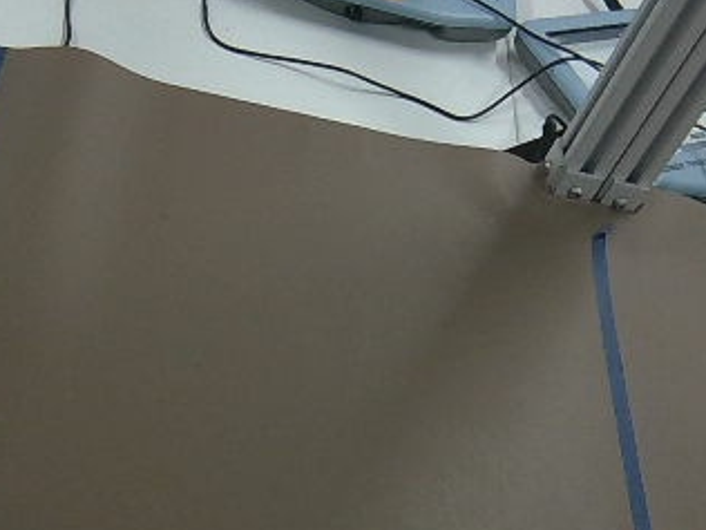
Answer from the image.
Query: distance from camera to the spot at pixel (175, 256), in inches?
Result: 22.8 inches
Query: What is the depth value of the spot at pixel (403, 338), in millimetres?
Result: 588 millimetres
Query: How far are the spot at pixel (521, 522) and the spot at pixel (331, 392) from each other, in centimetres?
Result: 11.9 centimetres
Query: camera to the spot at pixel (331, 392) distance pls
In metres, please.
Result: 0.549 metres
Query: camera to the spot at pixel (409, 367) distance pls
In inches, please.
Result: 22.6 inches
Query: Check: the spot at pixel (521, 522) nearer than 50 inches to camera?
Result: yes
